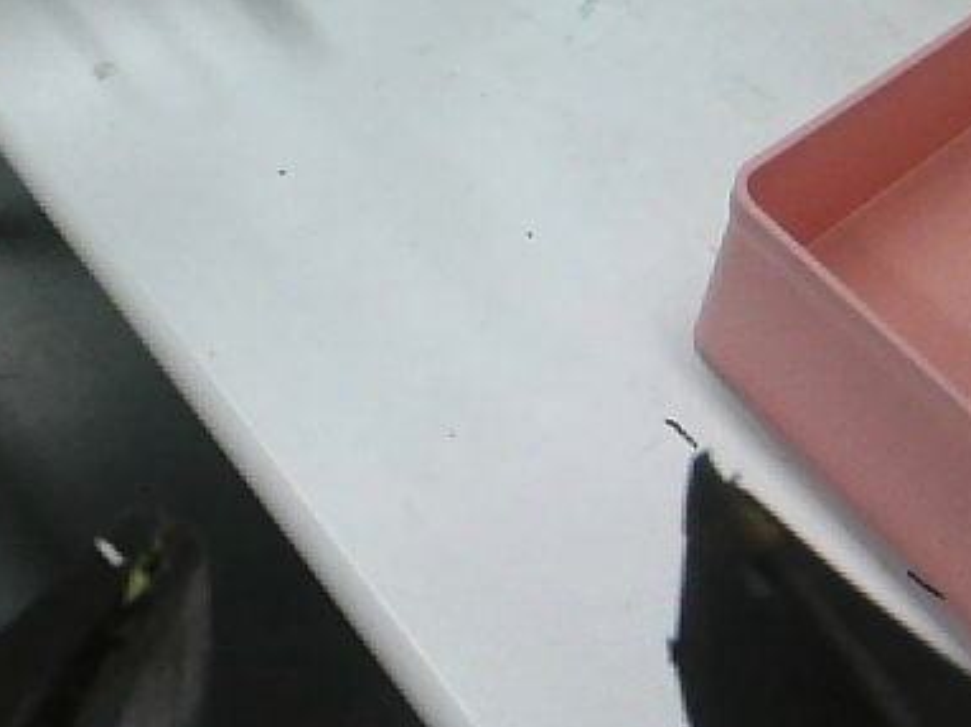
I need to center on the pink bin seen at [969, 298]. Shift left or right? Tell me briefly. Hmm, right.
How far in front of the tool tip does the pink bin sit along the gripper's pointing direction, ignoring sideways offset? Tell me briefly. Roughly 0.366 m ahead of the tips.
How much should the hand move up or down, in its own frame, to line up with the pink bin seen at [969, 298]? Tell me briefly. Shift 0.123 m down.
